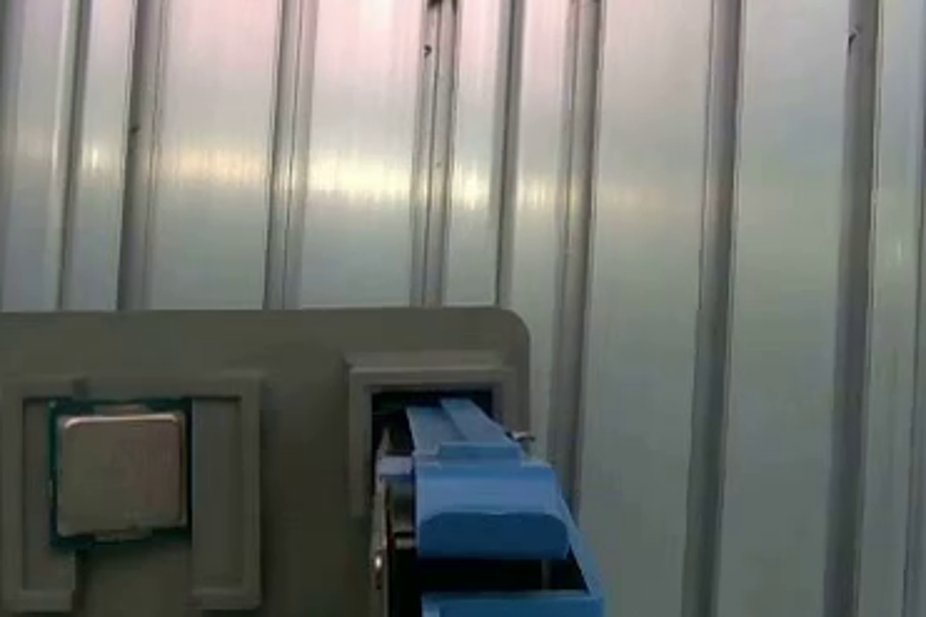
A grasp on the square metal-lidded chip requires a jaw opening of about 32 mm.
